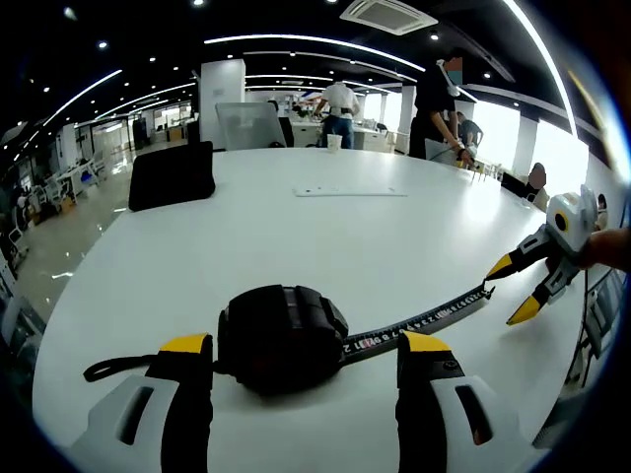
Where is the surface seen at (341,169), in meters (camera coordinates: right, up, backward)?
(0.104, 0.238, -0.677)

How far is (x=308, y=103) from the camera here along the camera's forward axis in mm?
4792

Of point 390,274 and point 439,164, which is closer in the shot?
point 390,274

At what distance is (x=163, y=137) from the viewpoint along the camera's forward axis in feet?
13.466

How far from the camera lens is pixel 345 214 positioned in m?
0.402

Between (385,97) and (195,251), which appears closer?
(195,251)

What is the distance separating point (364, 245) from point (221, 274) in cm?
21.2

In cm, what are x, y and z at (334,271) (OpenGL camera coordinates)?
(3.0, -4.1, -26.5)

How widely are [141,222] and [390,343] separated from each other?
50.3 cm

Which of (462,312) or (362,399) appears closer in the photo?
(362,399)

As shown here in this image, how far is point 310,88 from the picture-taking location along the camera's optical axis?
16.690ft

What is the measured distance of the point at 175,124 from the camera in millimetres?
4151

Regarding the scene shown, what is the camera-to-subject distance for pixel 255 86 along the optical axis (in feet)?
15.836

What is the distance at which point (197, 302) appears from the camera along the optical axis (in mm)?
205

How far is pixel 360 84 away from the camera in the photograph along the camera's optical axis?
4.964 metres

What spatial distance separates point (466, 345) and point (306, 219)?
0.323m

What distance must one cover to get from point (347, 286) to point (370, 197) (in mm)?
306

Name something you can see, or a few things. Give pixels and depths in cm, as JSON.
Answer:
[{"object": "case", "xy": [283, 336], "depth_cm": 9.9}]
